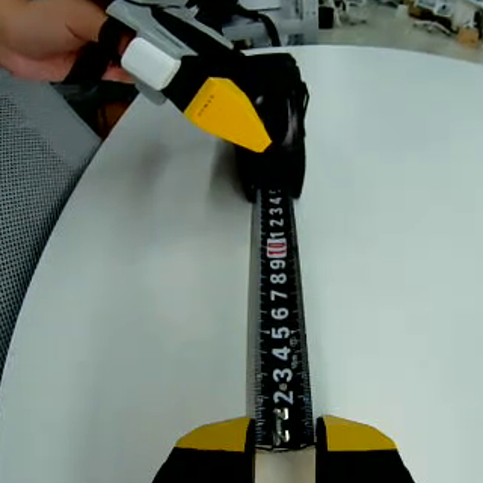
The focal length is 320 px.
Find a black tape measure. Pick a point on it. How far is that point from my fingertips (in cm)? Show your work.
Where the fingertips would meet: at (296, 406), depth ≈ 12.5 cm
Black tape measure: at (284, 396), depth ≈ 12.1 cm
Ahead = object depth - fingertip depth = 12.1 - 12.5 = -0.4 cm
Right of the fingertips ≈ -0.5 cm
Down from the fingertips ≈ -0.7 cm
Straight-line distance = √(ahead² + right² + down²) = √((-0.4)² + (-0.5)² + (-0.7)²) = 0.9 cm
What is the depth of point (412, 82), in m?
0.34
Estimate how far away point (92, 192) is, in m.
0.24
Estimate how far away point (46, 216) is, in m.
0.23
